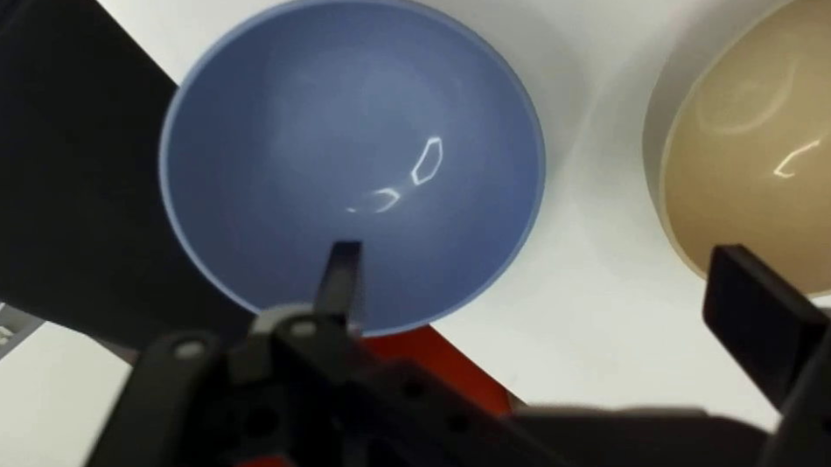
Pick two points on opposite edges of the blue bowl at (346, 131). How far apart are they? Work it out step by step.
Real size ≈ 14.9 cm
Opposite edges: (165, 121), (541, 200)
Size in the image = √((541 - 165)² + (200 - 121)²) = 384 px
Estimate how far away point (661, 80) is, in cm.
30.2
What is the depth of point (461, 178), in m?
0.310
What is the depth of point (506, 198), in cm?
28.6
